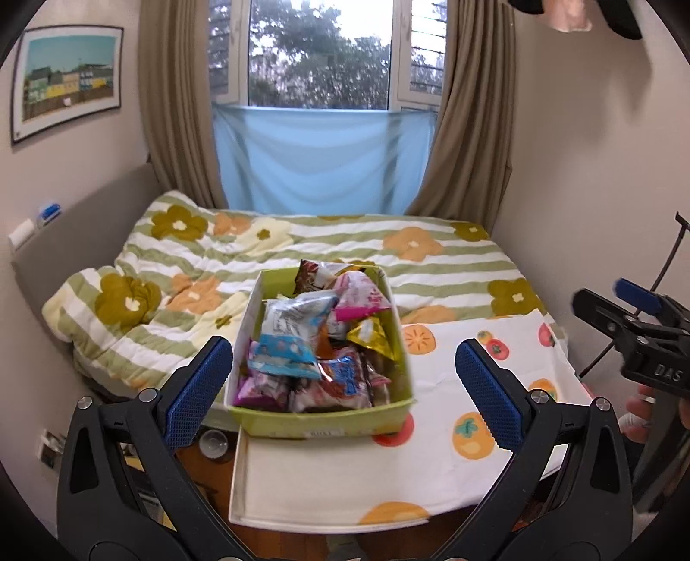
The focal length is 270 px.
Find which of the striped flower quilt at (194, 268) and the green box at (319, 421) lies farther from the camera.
The striped flower quilt sits farther back.
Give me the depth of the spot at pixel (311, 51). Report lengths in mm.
Close to 1209mm.
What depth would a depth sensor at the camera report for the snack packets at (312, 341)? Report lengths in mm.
Close to 373mm.
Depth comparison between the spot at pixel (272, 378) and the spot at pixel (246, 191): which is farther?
I'd go with the spot at pixel (246, 191).
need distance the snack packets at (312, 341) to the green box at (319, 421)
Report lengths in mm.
It's about 119mm.
